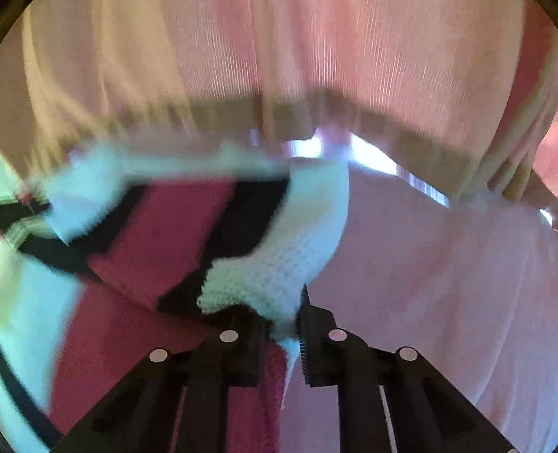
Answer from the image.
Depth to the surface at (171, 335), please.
13.4 centimeters.
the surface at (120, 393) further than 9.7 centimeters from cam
No.
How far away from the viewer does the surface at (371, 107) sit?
21.9 centimeters.
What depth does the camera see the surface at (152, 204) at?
22.6 centimeters.
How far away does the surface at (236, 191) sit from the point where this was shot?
23.0 centimeters.
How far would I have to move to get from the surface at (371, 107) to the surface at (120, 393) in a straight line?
30.0 centimeters.
